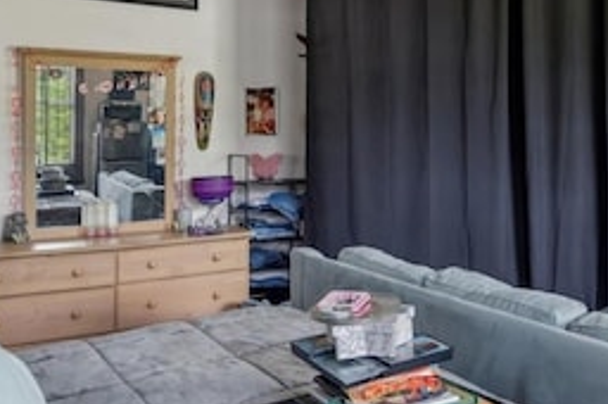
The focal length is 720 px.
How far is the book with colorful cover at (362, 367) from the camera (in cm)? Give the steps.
Edges: (290, 352), (453, 353)
True span ≈ 33.5 cm
Span in pixels = √((453 - 290)² + (353 - 352)²) = 163 px
Depth = focal length × true span / span in pixels = 720 × 33.5 / 163 = 148.0 cm
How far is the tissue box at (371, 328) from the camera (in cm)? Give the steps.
Edges: (332, 348), (413, 324)
True span ≈ 17.6 cm
Span in pixels = √((413 - 332)² + (348 - 324)²) = 84 px
Depth = focal length × true span / span in pixels = 720 × 17.6 / 84 = 150.9 cm
